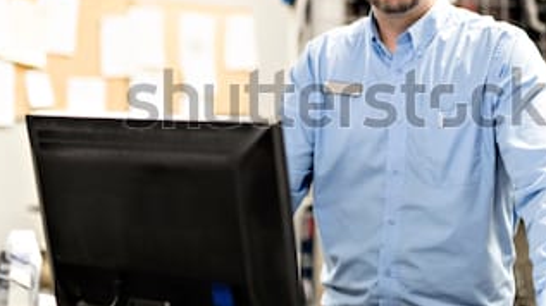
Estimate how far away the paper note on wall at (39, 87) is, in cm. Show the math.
Edges: (39, 70), (39, 109)
True size: about 19.8 cm
Apparent size = 109 - 70 = 39 px
Focal length: about 870 px
Depth = focal length * true size / apparent size = 870 * 19.8 / 39 = 441.7 cm
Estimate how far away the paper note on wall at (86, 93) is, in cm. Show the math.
Edges: (66, 95), (106, 95)
True size: about 21.5 cm
Apparent size = 106 - 66 = 40 px
Depth = focal length * true size / apparent size = 870 * 21.5 / 40 = 467.6 cm
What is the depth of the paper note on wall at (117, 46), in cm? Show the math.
Edges: (115, 14), (115, 77)
True size: about 35.2 cm
Apparent size = 77 - 14 = 63 px
Depth = focal length * true size / apparent size = 870 * 35.2 / 63 = 486.1 cm
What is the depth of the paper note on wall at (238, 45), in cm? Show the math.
Edges: (238, 13), (241, 70)
True size: about 37.1 cm
Apparent size = sqrt((241 - 238)^2 + (70 - 13)^2) = 57 px
Depth = focal length * true size / apparent size = 870 * 37.1 / 57 = 566.3 cm
